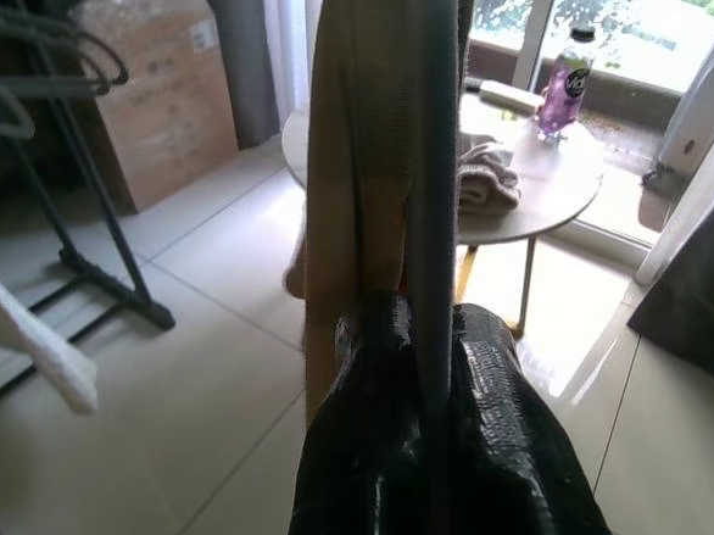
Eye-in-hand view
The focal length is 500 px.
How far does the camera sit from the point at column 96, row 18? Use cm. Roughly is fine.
112 centimetres
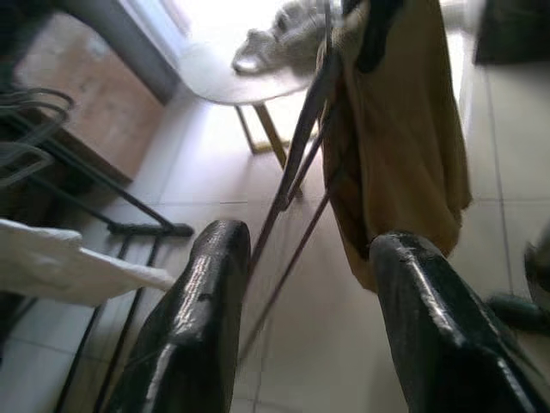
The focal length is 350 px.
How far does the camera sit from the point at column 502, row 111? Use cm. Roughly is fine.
98 centimetres
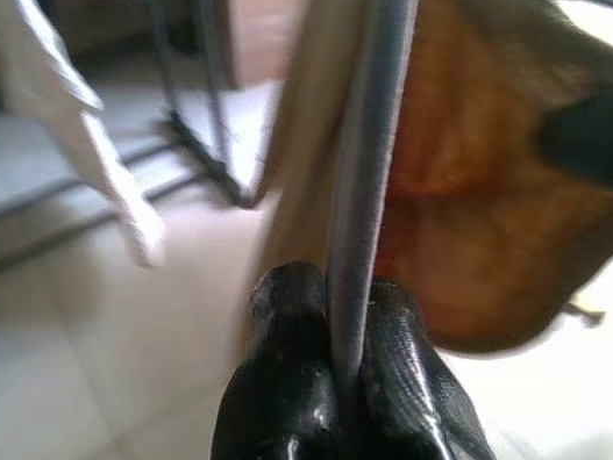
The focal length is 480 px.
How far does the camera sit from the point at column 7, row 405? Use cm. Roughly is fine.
81 centimetres
